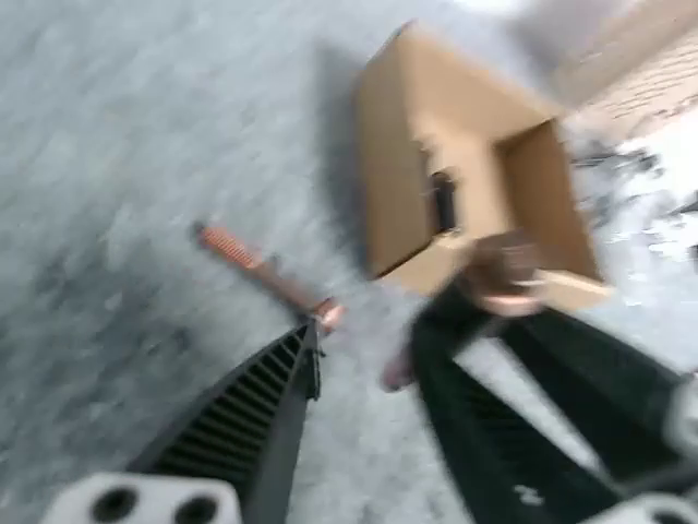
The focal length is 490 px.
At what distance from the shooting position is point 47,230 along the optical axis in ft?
0.60

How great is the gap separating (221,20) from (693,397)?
0.927 feet

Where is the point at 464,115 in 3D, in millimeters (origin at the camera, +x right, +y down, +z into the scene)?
(86, -110, 368)

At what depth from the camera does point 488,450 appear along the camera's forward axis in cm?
9.9

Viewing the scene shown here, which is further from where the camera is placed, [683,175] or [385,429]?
[683,175]

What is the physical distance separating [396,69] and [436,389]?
213 millimetres

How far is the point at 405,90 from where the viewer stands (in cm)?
26.5

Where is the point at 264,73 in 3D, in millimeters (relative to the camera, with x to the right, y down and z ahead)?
(-49, -108, 282)

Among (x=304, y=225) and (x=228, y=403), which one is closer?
(x=228, y=403)

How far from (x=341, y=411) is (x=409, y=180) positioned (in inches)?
4.52

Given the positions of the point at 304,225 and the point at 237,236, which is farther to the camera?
the point at 304,225

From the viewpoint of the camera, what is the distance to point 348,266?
0.26 m

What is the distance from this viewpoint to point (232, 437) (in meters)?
0.09

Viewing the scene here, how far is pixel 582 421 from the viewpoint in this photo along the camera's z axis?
12.4cm

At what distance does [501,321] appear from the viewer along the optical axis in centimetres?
11.9

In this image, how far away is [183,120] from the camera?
0.776ft

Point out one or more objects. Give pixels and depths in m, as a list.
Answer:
- bare copper bolt (264, 274): 0.220 m

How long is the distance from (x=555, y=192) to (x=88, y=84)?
298 millimetres
